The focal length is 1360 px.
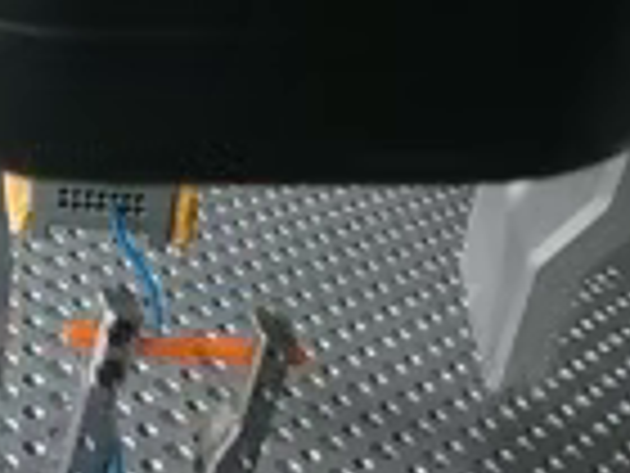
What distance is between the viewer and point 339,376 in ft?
1.774

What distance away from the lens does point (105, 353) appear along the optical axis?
19.6cm

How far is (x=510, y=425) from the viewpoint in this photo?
54.4cm

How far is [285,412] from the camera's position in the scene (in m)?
0.504

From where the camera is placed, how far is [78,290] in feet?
1.768

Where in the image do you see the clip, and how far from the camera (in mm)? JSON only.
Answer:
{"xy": [236, 452], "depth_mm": 211}

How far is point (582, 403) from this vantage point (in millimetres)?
580

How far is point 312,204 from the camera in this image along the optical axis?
2.230 feet
